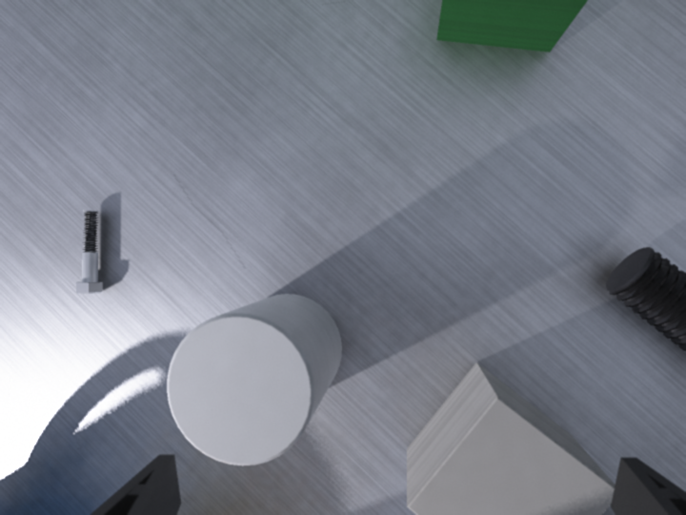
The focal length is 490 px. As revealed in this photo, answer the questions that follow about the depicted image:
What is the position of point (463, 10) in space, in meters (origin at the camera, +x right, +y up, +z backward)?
(0.039, 0.080, -0.157)

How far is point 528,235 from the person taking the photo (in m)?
0.180

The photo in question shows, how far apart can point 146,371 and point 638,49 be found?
0.224m

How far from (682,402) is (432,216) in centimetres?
11.1

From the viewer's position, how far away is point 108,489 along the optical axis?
0.668 feet

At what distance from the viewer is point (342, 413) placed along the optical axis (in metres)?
0.190

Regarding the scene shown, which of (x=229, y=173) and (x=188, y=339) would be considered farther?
(x=229, y=173)

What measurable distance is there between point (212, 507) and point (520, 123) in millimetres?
193

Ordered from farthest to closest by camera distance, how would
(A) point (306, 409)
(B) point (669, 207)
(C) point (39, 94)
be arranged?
(C) point (39, 94) → (B) point (669, 207) → (A) point (306, 409)

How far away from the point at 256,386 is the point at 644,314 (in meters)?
0.127

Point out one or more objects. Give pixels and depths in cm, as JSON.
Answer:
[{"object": "bolt", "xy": [90, 257], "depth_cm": 19.5}, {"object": "cube", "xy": [500, 459], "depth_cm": 14.1}, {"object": "cylinder", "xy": [253, 378], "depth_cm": 13.4}]

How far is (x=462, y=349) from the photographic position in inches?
7.23

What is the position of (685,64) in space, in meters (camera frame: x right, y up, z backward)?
(0.121, 0.068, -0.172)

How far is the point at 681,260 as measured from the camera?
17.3cm

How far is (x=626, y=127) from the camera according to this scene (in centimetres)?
17.5

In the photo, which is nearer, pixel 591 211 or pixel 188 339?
pixel 188 339

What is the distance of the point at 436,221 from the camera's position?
0.184 metres

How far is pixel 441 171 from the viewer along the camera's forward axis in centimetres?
18.3
